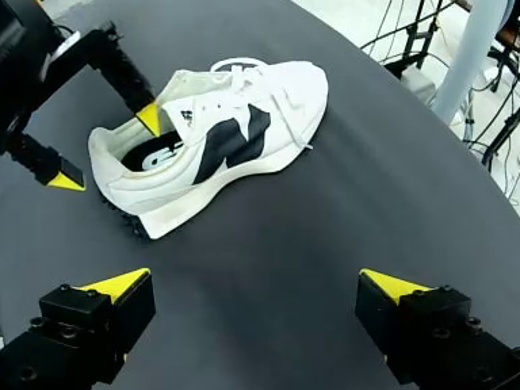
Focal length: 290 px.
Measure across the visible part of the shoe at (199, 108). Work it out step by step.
True size ≈ 12.6 cm
Edges: (178, 70), (238, 178)
Apparent size = √((238 − 178)² + (178 − 70)²) = 124 px
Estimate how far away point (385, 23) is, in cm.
192.4
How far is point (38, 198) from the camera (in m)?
0.32
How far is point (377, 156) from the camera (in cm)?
32.3
